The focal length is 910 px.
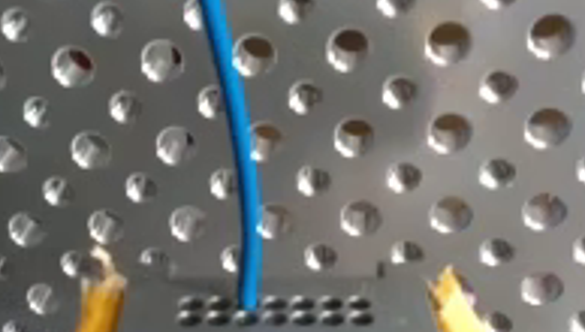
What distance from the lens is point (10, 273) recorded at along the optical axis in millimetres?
223

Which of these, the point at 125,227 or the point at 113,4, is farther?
the point at 125,227

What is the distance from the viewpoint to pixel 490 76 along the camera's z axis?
0.192 m

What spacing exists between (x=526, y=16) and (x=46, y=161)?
0.359ft

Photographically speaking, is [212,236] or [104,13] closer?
[104,13]

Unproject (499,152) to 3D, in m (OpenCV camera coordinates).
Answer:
(0.044, -0.003, 0.197)

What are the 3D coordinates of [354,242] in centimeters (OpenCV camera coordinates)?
(1.4, 1.8, 21.0)

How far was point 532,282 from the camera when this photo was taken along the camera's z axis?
0.214 metres

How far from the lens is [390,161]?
200 millimetres

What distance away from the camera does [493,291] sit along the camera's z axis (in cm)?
21.3

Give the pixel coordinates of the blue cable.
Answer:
(230, 73)

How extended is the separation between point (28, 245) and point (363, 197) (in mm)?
82

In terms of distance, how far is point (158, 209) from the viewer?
21.0 cm

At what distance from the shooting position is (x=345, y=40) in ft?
0.637

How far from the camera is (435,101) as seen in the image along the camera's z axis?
19.3 cm

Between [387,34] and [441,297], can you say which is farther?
[387,34]

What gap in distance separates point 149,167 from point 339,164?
43 millimetres

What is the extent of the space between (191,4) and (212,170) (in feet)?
0.125
